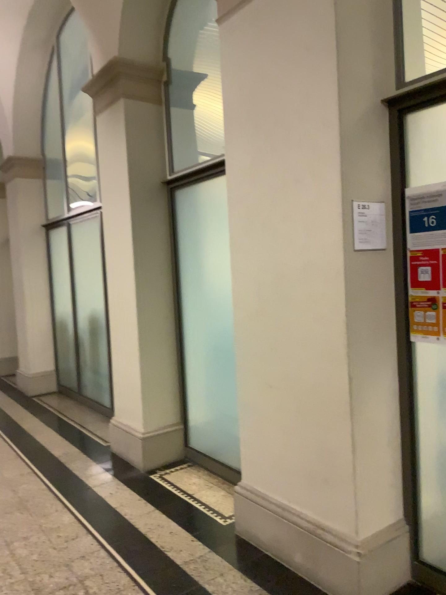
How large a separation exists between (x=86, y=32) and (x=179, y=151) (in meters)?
1.16

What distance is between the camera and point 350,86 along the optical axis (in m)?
2.10

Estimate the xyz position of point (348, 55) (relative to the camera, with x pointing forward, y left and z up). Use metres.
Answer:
(2.08, -0.53, 0.99)

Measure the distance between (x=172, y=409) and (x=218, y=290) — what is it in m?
1.09

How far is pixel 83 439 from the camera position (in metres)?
4.44

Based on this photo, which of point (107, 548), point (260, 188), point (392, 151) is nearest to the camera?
point (392, 151)

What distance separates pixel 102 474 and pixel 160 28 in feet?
11.1

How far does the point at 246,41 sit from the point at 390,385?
6.01ft

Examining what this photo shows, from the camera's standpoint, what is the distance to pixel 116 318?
4.05m

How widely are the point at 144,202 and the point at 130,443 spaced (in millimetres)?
1890

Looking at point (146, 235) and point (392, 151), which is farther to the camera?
point (146, 235)

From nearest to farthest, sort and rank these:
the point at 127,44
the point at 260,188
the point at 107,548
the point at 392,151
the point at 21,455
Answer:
the point at 392,151 < the point at 260,188 < the point at 107,548 < the point at 127,44 < the point at 21,455

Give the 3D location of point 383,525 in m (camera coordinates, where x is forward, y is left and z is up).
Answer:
(2.19, -0.71, -1.04)

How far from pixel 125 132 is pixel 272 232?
195cm

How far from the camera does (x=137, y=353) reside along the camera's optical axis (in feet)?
12.5

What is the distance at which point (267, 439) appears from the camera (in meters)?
2.59

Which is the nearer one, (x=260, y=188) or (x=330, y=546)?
(x=330, y=546)

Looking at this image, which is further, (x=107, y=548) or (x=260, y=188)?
(x=107, y=548)

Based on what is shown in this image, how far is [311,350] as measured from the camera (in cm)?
229

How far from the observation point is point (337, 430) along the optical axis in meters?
2.19

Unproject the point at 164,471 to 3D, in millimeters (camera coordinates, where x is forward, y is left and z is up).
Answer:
(3697, 427, -1351)

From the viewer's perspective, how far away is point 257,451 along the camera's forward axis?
2656 millimetres

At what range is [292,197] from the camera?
2.31m
